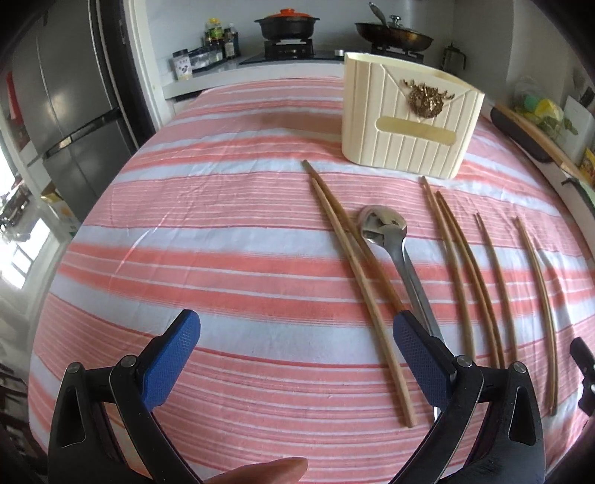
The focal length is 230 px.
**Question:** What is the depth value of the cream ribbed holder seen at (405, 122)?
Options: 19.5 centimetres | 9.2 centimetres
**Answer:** 19.5 centimetres

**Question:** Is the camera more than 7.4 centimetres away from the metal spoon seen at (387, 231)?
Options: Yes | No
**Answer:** Yes

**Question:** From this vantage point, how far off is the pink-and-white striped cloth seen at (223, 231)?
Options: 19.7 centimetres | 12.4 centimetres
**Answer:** 19.7 centimetres

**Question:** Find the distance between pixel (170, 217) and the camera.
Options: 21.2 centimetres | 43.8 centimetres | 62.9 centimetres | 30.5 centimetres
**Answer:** 21.2 centimetres

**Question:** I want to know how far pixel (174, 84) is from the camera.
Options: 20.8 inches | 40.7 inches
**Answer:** 20.8 inches

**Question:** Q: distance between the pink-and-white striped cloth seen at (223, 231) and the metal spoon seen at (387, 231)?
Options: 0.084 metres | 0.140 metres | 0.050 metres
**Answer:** 0.140 metres

